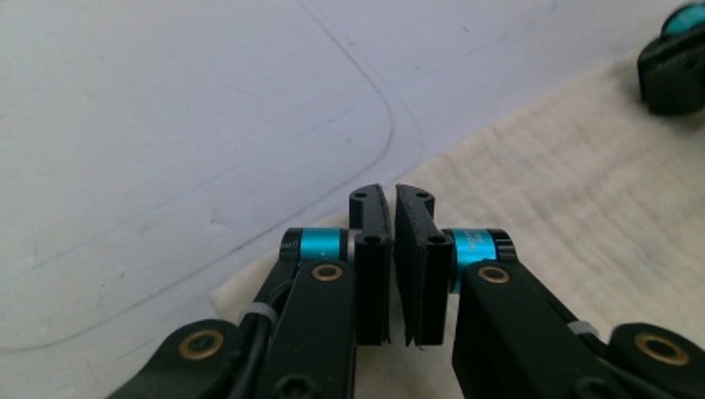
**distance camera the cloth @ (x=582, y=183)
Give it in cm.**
I'd say 13.7 cm.

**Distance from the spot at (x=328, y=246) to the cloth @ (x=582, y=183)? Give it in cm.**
Estimated: 11.0 cm.

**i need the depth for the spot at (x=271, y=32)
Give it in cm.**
It's about 15.1 cm away.

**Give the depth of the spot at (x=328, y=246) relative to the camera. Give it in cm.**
8.1 cm from the camera.

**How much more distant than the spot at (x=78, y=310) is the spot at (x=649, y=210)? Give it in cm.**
By about 4.0 cm.

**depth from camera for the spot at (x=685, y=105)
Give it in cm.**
Its depth is about 14.7 cm.

